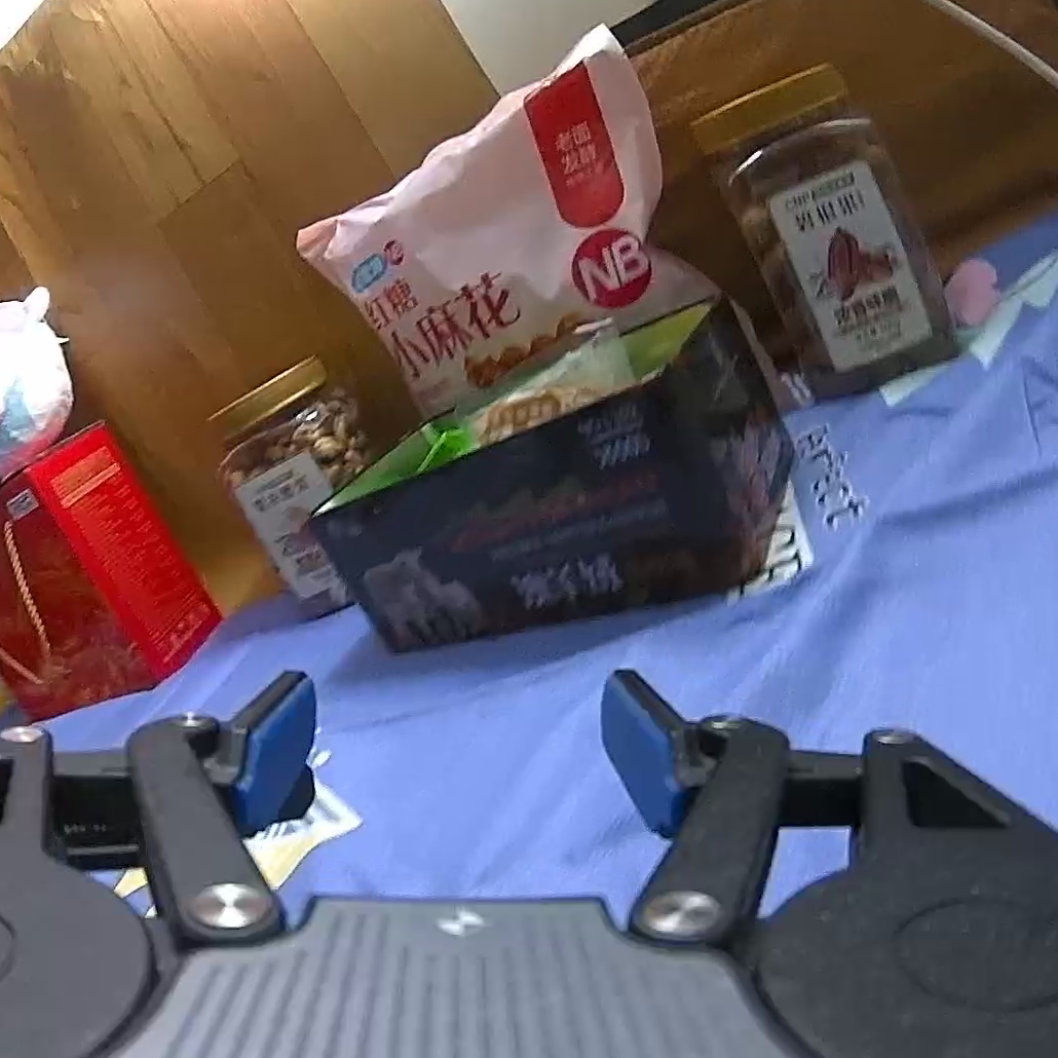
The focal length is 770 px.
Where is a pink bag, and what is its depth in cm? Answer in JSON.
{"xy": [513, 241], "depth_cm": 41.0}
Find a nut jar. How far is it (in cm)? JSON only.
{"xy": [296, 442], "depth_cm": 48.0}
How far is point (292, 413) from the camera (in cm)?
48.4
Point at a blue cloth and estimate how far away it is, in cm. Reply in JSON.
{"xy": [1049, 575], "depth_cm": 17.0}
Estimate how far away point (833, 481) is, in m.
0.293
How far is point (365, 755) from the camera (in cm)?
29.4
